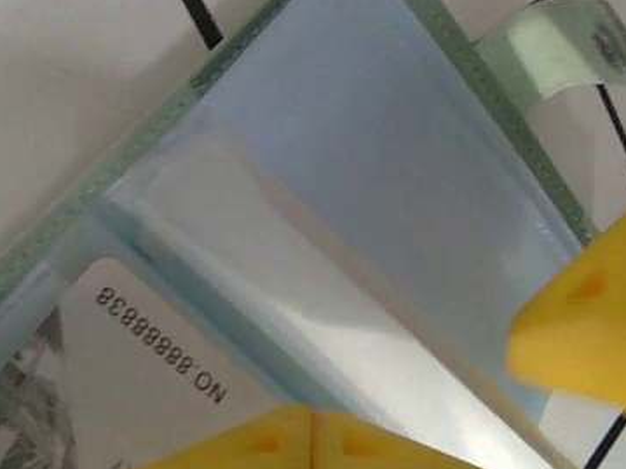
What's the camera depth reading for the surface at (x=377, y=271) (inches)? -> Maybe 5.2 inches.
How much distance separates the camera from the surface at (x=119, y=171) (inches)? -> I'd say 4.3 inches.
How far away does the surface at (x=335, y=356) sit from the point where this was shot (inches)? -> It's roughly 4.3 inches from the lens.
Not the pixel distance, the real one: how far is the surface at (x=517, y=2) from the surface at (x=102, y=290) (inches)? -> Best guess: 4.8 inches.
